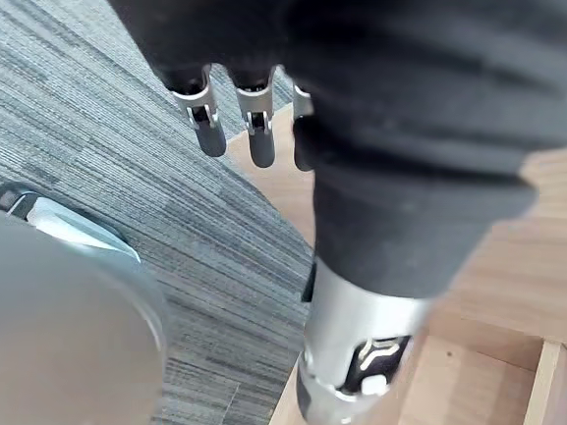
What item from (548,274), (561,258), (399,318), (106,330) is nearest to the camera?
(399,318)

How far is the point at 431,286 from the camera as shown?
2.44 inches

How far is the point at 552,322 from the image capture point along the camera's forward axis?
13.44 inches

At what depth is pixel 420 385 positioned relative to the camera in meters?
0.781

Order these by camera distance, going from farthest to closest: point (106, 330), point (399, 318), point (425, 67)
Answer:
1. point (106, 330)
2. point (399, 318)
3. point (425, 67)

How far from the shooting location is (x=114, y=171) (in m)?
0.528

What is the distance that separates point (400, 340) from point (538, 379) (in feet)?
1.531

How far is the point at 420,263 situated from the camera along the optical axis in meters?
0.056

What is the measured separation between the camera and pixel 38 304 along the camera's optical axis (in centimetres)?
13.2

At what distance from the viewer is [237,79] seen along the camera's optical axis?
112 millimetres

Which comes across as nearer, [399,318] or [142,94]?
[399,318]

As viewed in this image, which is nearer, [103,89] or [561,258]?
[561,258]

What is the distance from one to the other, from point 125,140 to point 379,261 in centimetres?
57.8

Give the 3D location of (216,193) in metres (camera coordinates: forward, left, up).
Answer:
(0.618, 0.136, 0.038)

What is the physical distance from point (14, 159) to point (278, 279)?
1.663ft

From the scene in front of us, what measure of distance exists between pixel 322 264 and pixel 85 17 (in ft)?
2.129

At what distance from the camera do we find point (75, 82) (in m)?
0.503

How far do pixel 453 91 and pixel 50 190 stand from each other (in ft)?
1.929

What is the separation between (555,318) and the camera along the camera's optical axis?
33.2 cm

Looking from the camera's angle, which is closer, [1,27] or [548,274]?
[548,274]

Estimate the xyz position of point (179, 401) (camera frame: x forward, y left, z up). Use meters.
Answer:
(0.575, 0.199, -0.364)

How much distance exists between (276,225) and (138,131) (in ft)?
1.082

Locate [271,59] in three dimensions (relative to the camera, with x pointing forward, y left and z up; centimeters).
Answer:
(6.5, 0.2, 3.3)
